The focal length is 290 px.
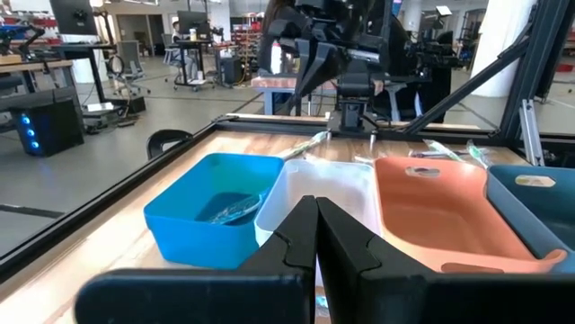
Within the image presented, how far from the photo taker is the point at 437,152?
0.64 m

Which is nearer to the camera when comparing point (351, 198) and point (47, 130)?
point (351, 198)

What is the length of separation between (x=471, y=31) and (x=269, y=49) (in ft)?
13.98

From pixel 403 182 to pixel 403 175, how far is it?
1.1 cm

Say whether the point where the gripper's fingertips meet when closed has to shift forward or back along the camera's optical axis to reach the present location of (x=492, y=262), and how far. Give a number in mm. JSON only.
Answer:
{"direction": "forward", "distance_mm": 111}

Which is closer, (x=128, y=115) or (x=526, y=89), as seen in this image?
(x=526, y=89)

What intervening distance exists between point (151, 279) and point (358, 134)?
0.75 meters

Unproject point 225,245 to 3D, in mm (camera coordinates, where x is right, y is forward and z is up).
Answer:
(-68, 305, -83)

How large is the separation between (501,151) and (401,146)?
23.7 cm

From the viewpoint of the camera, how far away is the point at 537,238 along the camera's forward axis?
25.6cm

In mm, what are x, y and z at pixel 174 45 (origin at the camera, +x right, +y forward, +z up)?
(-1779, 4487, 1861)

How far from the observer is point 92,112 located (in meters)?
3.43

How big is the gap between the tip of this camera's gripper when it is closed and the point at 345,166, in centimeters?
32.7

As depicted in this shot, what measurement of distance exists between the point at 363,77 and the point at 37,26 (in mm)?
3195

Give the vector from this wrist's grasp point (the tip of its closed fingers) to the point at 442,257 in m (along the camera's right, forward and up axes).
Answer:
(0.107, 0.113, -0.052)

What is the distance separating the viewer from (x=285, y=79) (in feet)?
6.06

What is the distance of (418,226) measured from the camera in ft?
1.29

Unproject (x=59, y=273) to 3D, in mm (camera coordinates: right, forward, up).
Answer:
(-264, 331, -123)

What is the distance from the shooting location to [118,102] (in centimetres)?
370.0

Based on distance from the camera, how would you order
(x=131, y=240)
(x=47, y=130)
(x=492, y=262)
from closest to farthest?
(x=492, y=262) → (x=131, y=240) → (x=47, y=130)

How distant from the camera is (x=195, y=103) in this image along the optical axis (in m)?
4.59

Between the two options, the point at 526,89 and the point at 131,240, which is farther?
the point at 526,89

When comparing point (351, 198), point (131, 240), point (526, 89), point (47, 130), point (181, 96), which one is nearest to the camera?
point (131, 240)

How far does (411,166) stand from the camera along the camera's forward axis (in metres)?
0.40

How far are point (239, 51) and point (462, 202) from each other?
4665 millimetres

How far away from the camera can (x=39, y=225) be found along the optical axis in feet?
5.97

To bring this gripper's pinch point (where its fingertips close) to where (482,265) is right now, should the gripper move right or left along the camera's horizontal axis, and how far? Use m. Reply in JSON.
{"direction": "right", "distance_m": 0.138}
